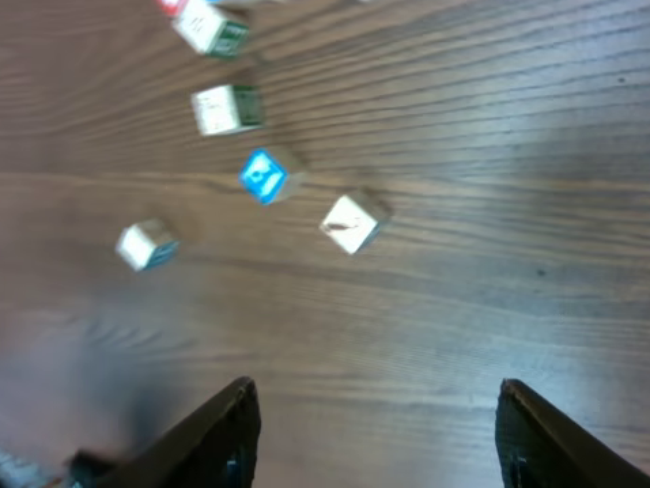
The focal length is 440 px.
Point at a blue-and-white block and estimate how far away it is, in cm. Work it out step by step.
Location: (272, 174)
Opposite edges: (251, 154), (292, 194)
Size in the image = sqrt((292 - 251)^2 + (194 - 154)^2) = 57 px
Real size: about 4.1 cm
Distance from the camera = focal length * real size / size in the image = 440 * 4.1 / 57 = 31.6 cm
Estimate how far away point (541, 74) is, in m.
0.255
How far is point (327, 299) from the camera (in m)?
0.356
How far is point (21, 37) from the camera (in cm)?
40.8
